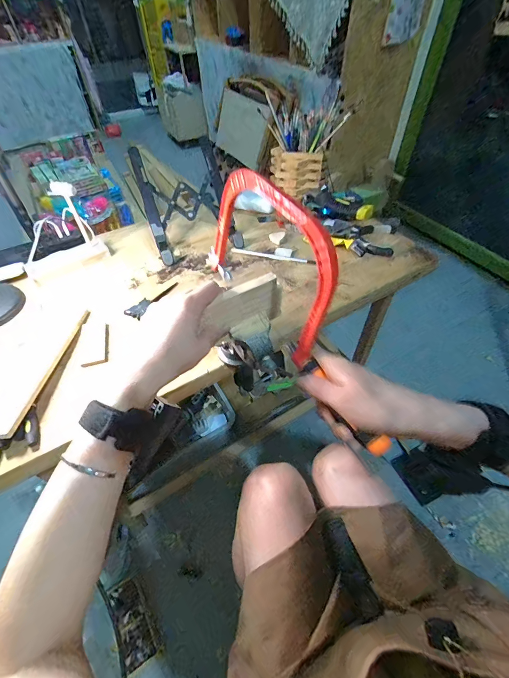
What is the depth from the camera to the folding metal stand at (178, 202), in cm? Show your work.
Edge pixels: (131, 145), (171, 266)
True size parallel to the image plane ~ 25.4 cm
Apparent size = sqrt((171 - 131)**2 + (266 - 145)**2) = 127 px
Focal length ~ 320 px
Distance from the camera = focal length * true size / apparent size = 320 * 25.4 / 127 = 64.0 cm
